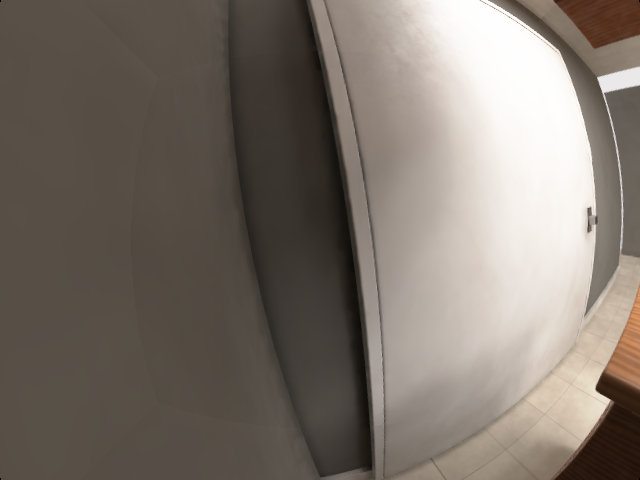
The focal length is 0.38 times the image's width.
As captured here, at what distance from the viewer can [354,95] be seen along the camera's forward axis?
0.484m

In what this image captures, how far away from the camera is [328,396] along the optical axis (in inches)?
24.72

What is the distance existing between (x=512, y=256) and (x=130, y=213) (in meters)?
0.926

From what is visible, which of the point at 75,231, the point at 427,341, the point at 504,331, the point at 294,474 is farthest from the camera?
the point at 504,331

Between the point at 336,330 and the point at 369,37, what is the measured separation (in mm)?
794

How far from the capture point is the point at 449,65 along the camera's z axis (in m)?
0.519

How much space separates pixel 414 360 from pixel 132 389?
699mm

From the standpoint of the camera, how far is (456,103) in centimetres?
53.5

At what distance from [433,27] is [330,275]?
0.848 m

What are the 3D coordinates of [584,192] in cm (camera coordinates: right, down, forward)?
(152.6, -27.4, 75.5)

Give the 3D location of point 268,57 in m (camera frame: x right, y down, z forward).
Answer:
(-0.134, -0.475, 0.490)

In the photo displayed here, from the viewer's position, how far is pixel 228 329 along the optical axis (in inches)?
9.03

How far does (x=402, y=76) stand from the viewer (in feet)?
1.635

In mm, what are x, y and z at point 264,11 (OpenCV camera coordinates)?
(-162, -668, 463)

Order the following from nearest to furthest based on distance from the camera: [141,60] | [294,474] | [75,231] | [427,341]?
1. [75,231]
2. [141,60]
3. [294,474]
4. [427,341]

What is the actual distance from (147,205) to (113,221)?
36 mm

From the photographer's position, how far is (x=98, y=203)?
68mm

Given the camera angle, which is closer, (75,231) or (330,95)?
(75,231)

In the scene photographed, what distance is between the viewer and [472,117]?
1.801ft

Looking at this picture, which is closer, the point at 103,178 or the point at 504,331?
the point at 103,178

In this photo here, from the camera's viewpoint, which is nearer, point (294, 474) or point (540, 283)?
point (294, 474)

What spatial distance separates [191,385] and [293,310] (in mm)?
471

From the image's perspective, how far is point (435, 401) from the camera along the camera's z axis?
25.46 inches
